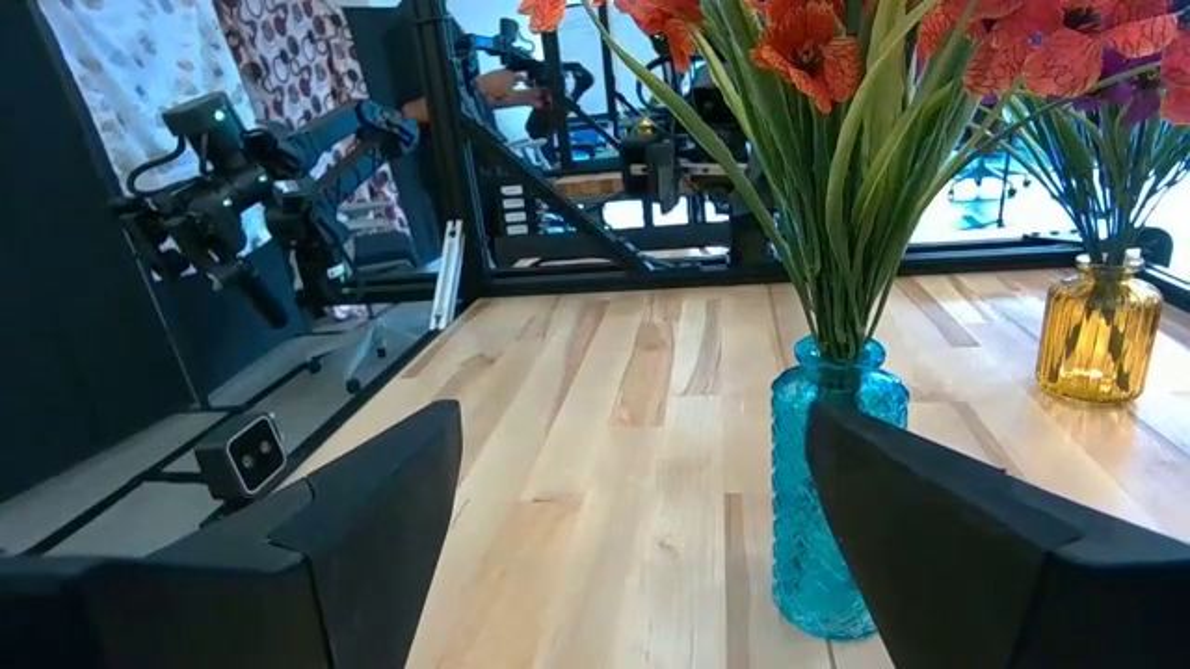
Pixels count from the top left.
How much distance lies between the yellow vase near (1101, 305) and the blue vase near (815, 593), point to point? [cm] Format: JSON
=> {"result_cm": 30.6}
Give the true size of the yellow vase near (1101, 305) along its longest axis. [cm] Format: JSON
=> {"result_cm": 9.1}
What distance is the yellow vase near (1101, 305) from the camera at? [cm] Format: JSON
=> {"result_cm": 39.5}
